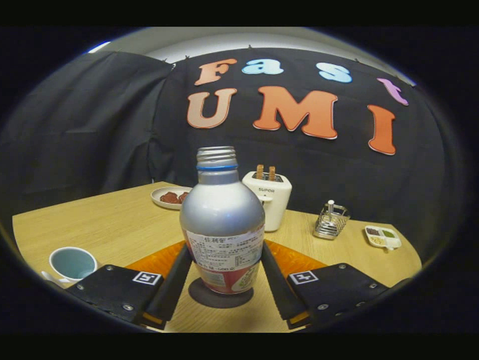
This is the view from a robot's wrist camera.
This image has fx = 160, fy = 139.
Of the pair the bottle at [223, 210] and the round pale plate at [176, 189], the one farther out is the round pale plate.
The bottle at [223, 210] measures 60 mm across.
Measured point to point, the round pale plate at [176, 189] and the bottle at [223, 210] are 626 mm apart.
